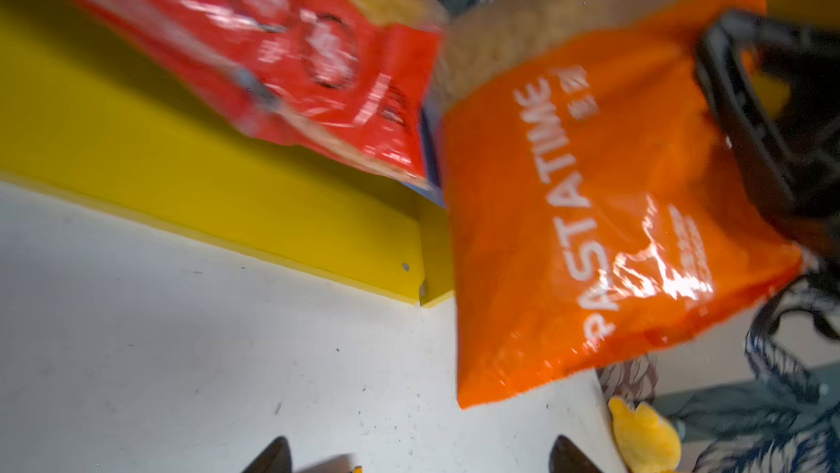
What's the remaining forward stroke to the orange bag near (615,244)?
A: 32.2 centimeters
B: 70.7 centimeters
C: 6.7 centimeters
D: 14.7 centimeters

C

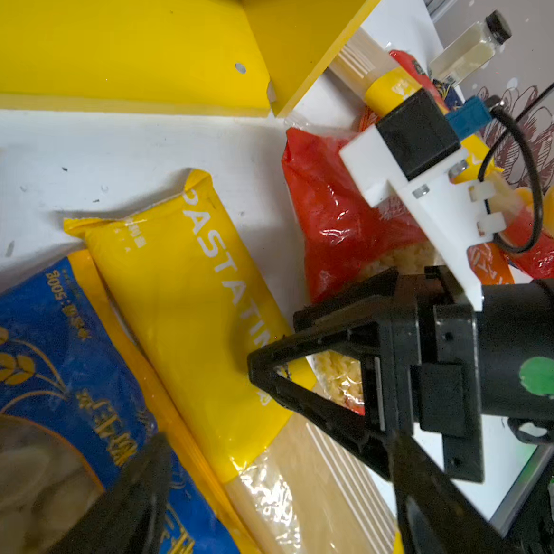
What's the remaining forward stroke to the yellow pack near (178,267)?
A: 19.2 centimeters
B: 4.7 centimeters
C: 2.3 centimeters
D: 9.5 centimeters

D

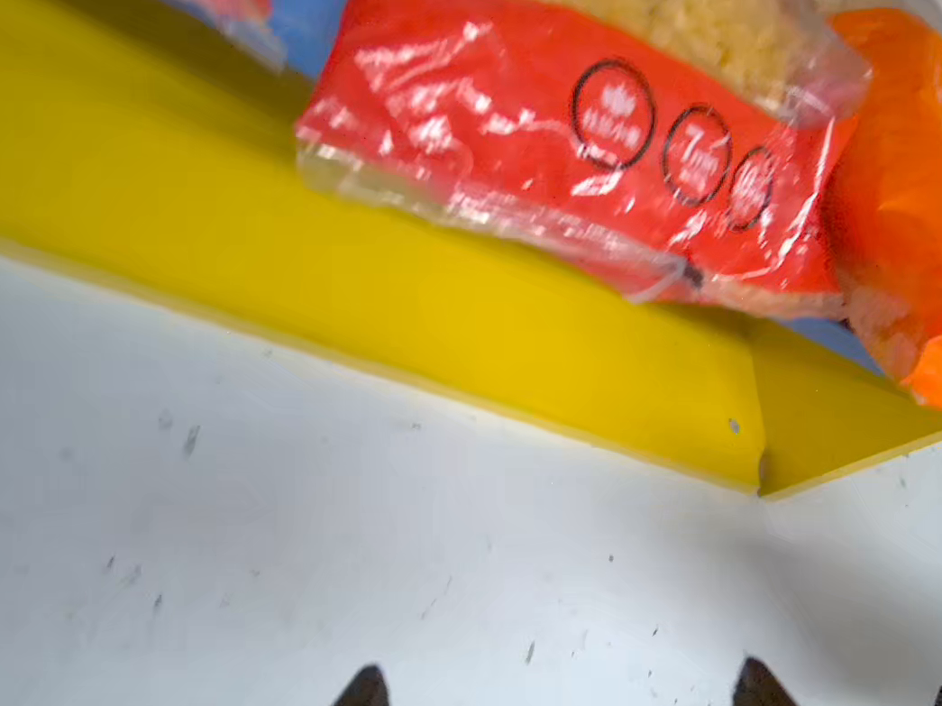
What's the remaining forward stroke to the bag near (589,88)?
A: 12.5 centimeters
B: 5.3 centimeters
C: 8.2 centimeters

C

